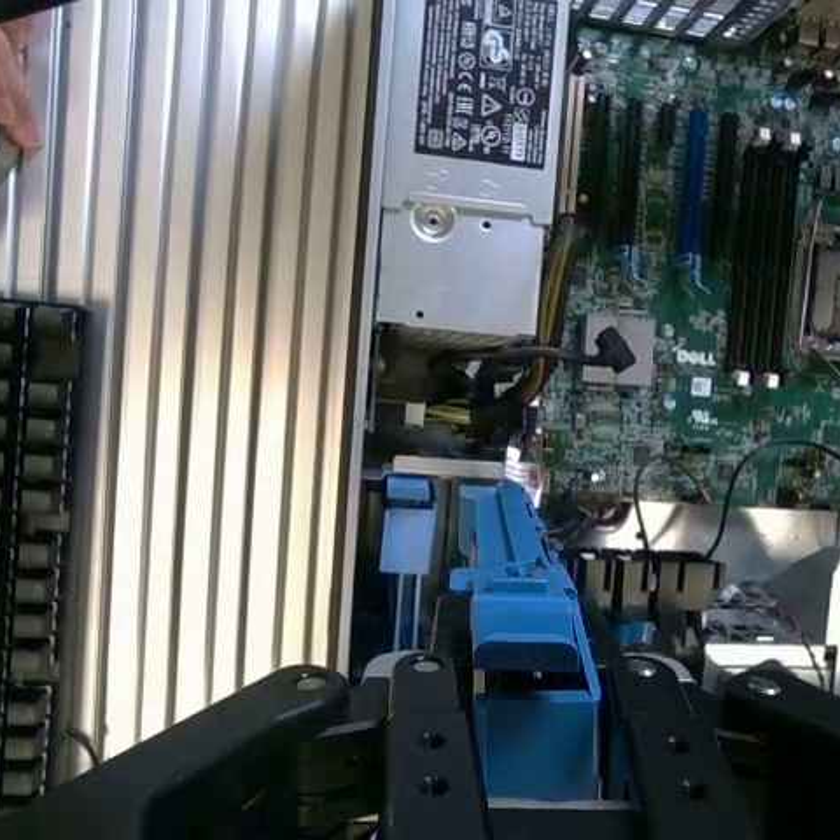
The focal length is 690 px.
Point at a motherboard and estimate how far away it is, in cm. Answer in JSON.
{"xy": [755, 184], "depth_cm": 43.4}
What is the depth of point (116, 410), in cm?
41.0
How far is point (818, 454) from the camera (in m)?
0.45
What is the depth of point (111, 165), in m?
0.40
